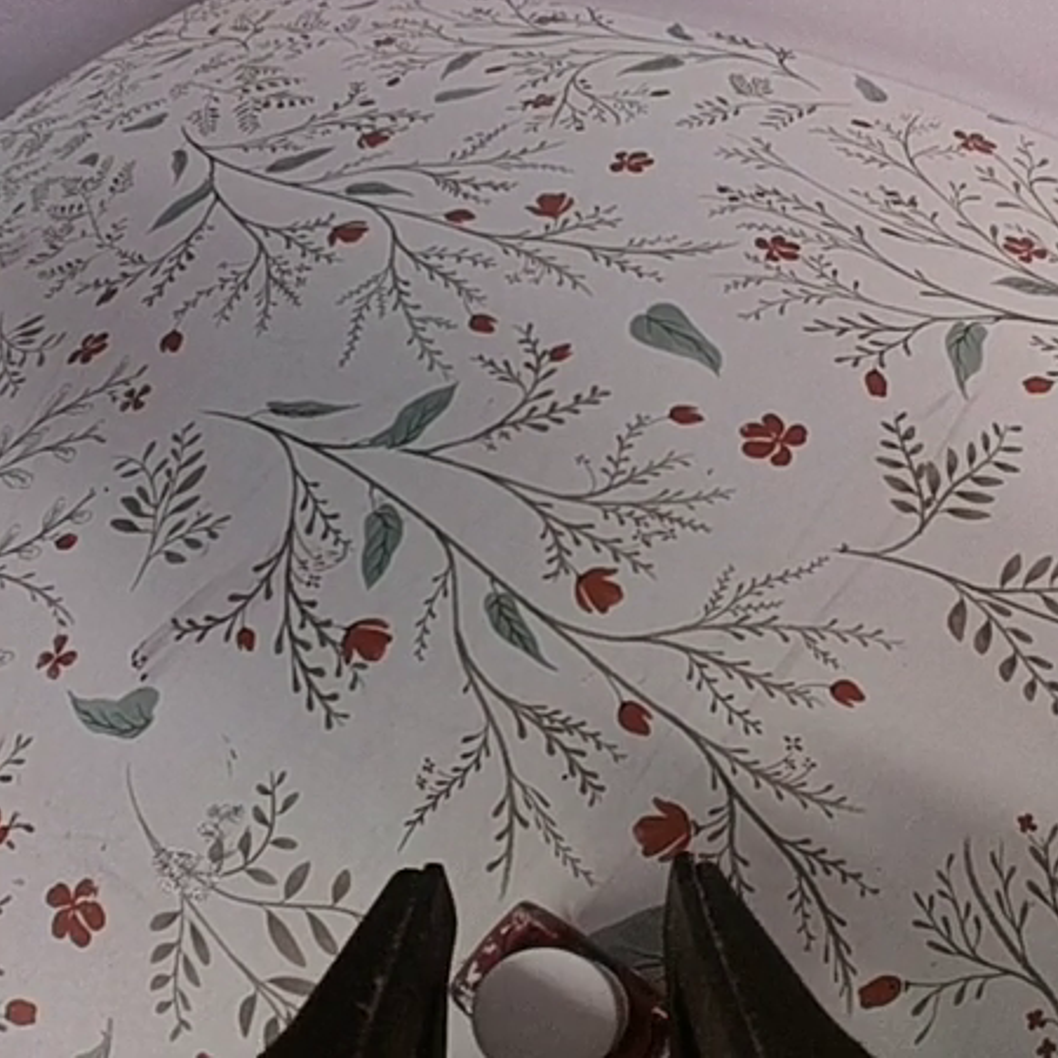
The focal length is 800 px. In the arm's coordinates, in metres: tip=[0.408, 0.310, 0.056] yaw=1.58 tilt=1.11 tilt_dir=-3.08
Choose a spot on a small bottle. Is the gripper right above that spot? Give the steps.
Small bottle: pixel (530, 927)
Where the gripper would land: (581, 937)
Offset right in the image ≈ -0.005 m
Offset up in the image ≈ -0.002 m
Image right, in the arm's axes = (cos(yaw), sin(yaw)) = (cos(1.58), sin(1.58)) = (-0.009, 1.000)
Image up, in the arm's axes = (-sin(yaw), cos(yaw)) = (-1.000, -0.009)
Move = offset right × image right + offset up × image up = -0.005 × (-0.009, 1.000) + (-0.002) × (-1.000, -0.009) = (0.002, -0.005) m
Goal = tip + move = (0.408, 0.310) + (0.002, -0.005) = (0.410, 0.305) m
Length of the move = √(0.002² + (-0.005)²) = 0.005 m
Lined up (within 0.02 m)? 0.005 < 0.02, so yes
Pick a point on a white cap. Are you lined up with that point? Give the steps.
White cap: pixel (546, 1005)
Where the gripper would land: (581, 937)
Offset right in the image ≈ 0.000 m
Offset up in the image ≈ -0.015 m
Image right, in the arm's axes = (cos(yaw), sin(yaw)) = (cos(1.58), sin(1.58)) = (-0.009, 1.000)
Image up, in the arm's axes = (-sin(yaw), cos(yaw)) = (-1.000, -0.009)
Move = offset right × image right + offset up × image up = 0.000 × (-0.009, 1.000) + (-0.015) × (-1.000, -0.009) = (0.015, 0.000) m
Goal = tip + move = (0.408, 0.310) + (0.015, 0.000) = (0.423, 0.310) m
Length of the move = √(0.015² + 0.000²) = 0.015 m
Lined up (within 0.02 m)? 0.015 < 0.02, so yes
